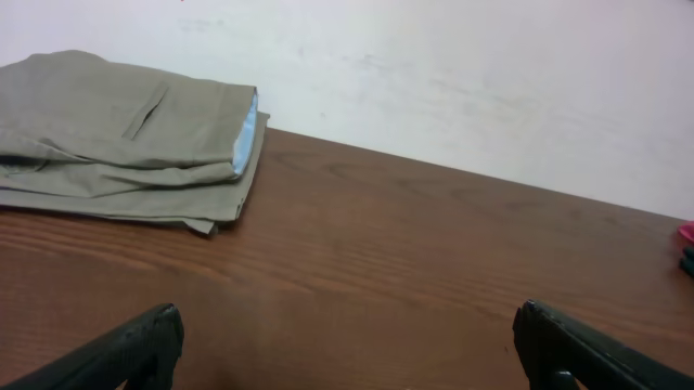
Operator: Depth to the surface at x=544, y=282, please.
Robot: 43 centimetres
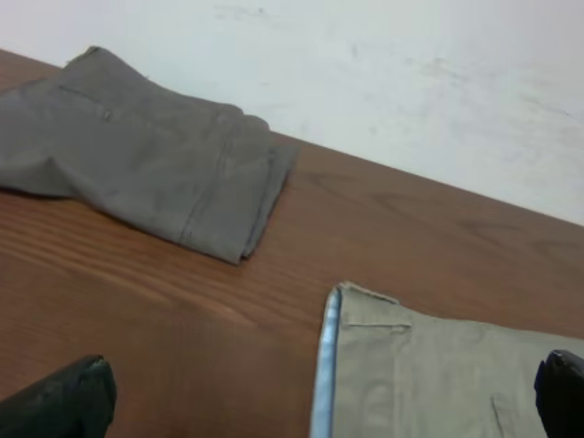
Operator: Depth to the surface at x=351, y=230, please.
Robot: 45 centimetres
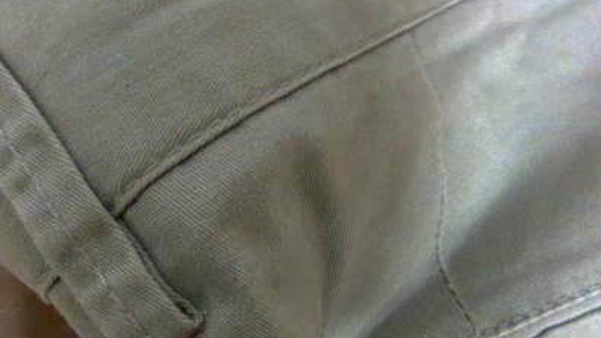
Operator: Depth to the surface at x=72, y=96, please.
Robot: 10 centimetres
